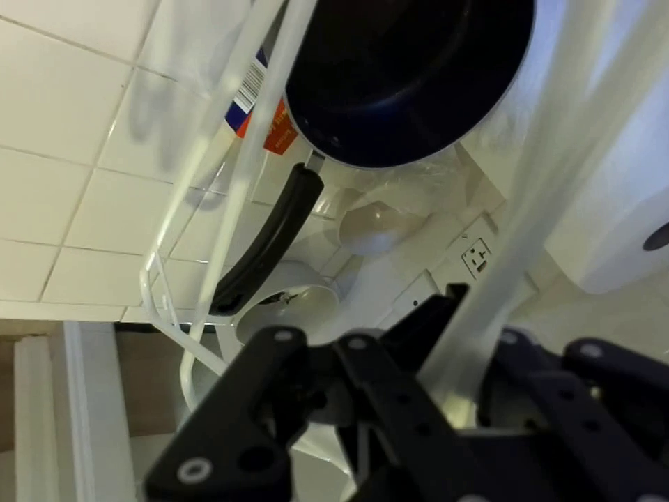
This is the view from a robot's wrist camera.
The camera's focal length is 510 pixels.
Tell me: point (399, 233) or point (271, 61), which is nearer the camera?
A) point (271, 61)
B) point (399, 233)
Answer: A
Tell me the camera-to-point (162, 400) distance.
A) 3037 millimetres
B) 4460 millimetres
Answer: A
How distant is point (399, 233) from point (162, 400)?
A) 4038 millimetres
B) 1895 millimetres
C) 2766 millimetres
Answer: C
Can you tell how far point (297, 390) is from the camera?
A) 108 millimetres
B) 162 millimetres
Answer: A
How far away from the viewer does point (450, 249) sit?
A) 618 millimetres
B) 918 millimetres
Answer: A
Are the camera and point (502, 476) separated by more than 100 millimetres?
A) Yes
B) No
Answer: B
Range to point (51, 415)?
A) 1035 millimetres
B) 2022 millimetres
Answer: B
